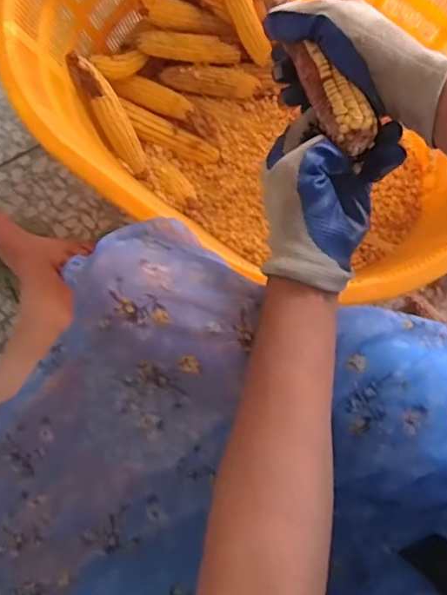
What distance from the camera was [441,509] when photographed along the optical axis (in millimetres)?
392

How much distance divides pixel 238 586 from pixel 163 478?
130 millimetres

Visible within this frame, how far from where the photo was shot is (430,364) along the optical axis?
405 millimetres

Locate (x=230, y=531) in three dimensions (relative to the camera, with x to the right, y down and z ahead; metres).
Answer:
(0.006, 0.135, 0.333)

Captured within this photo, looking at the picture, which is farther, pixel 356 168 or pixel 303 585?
pixel 356 168

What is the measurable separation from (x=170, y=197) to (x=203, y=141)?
10.3 centimetres

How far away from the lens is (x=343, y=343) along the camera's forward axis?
0.40 m

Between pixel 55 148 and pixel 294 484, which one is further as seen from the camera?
pixel 55 148

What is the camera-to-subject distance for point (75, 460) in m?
0.43

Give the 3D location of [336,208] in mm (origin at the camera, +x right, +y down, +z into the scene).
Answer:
(79, -62, 363)

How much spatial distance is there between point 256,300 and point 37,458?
0.671 ft

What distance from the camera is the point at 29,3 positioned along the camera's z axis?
651 millimetres

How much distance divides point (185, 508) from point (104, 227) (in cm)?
59.0

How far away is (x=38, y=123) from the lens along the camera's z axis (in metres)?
0.60

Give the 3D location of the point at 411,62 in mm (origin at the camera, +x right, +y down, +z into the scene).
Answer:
(127, -159, 341)

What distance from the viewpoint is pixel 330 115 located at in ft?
1.24

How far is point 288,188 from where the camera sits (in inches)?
14.04

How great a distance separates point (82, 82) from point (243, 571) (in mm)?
666

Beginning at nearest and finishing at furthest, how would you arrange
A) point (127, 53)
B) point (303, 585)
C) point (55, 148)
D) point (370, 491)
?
point (303, 585) < point (370, 491) < point (55, 148) < point (127, 53)

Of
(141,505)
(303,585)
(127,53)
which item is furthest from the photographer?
(127,53)

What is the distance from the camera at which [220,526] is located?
337mm

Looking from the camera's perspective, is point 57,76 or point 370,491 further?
point 57,76

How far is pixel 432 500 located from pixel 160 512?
20.7cm
